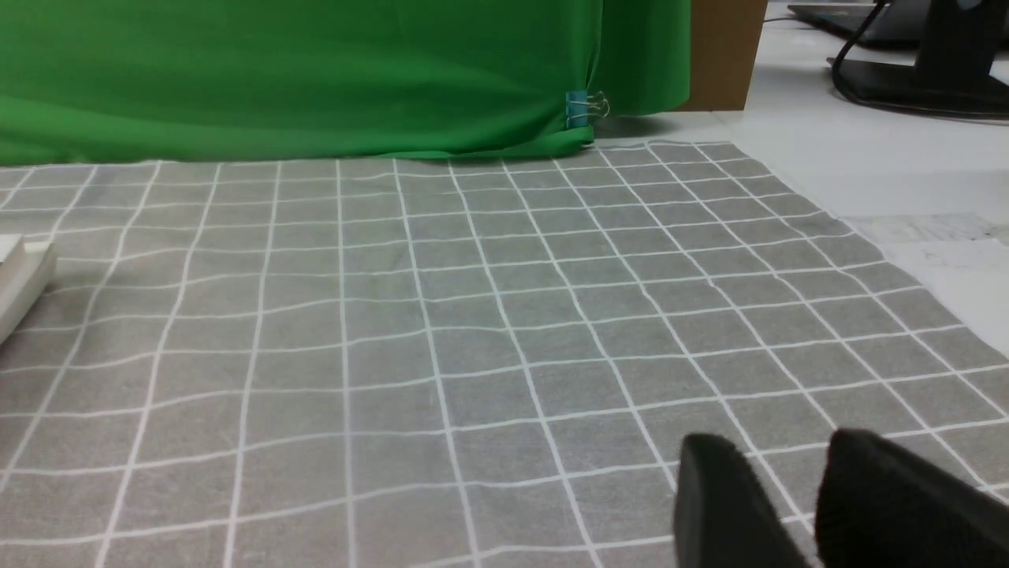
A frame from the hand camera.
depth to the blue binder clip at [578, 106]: 62.1 centimetres.
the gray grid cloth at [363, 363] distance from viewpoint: 36.1 centimetres.
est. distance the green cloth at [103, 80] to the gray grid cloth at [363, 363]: 36.7 centimetres.
